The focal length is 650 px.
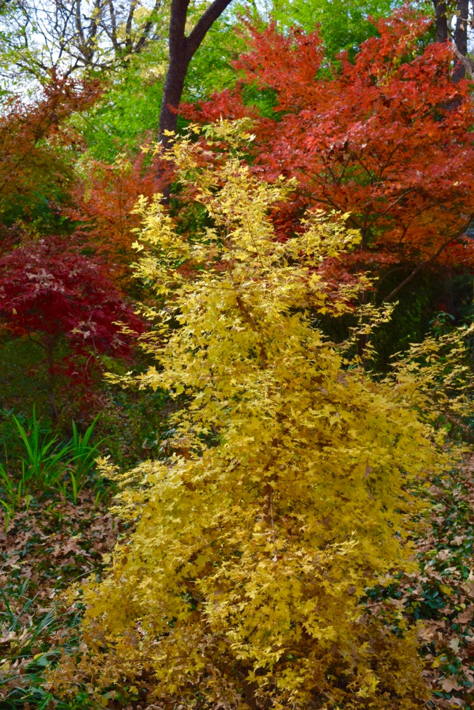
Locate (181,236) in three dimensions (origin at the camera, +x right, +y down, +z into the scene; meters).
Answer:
(-0.30, -0.63, 3.45)

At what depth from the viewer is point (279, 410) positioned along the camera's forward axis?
9.39 feet

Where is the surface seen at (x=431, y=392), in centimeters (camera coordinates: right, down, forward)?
(138, 27, 458)

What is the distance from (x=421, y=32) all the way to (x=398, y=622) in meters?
7.32

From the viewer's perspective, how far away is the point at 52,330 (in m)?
6.54

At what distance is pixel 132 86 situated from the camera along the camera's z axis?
12938mm

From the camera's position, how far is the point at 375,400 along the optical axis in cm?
312

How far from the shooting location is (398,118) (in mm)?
6902

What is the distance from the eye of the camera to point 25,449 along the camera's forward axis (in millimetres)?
6680

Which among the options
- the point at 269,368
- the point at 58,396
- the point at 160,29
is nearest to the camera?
the point at 269,368

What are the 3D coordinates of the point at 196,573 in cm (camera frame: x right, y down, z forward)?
(-19, 100, 297)

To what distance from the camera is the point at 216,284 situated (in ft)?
10.3

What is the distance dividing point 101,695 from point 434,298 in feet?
29.1

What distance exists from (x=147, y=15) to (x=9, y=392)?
49.2 feet

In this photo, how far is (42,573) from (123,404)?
10.2ft

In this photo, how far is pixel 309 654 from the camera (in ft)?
9.60

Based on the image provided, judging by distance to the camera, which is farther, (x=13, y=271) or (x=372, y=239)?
(x=372, y=239)

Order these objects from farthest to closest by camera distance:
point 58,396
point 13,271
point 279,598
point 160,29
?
point 160,29 → point 58,396 → point 13,271 → point 279,598

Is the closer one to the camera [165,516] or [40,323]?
[165,516]

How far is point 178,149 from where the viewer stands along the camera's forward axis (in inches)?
134

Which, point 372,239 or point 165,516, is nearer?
point 165,516

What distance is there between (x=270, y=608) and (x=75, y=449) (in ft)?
13.5

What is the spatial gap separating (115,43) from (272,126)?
492 inches
